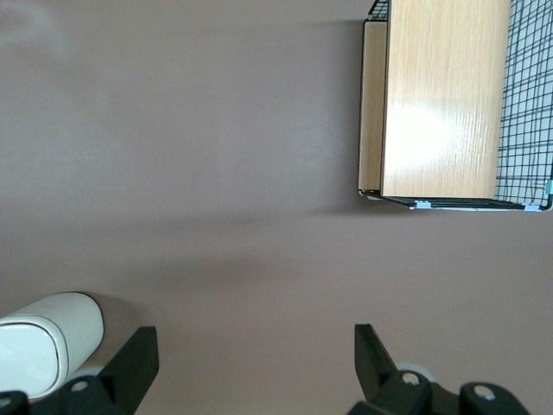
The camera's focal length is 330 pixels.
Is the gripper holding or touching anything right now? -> No, nothing.
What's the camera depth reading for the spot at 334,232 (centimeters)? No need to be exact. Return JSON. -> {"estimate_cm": 62}
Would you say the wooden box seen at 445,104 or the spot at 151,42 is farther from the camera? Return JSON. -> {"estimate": "spot at 151,42"}
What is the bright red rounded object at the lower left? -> It's white, not red.
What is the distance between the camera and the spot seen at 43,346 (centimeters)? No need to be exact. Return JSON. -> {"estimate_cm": 50}
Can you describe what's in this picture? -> Black gripper fingers are at the bottom of a plain greyish-beige surface, with a white rounded object at the lower left and light wood panels with black wire mesh at the upper right.
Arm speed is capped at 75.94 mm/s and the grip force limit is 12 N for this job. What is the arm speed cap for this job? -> The arm speed is capped at 75.94 mm/s.
